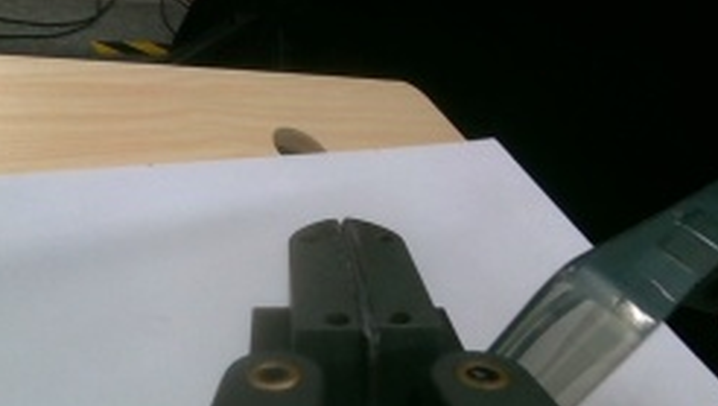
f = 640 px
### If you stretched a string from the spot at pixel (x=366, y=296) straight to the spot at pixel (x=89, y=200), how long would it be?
20.9 cm

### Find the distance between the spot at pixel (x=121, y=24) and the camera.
166.8 cm

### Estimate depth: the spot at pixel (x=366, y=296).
8.7 cm

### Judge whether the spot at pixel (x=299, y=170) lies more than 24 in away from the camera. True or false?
false

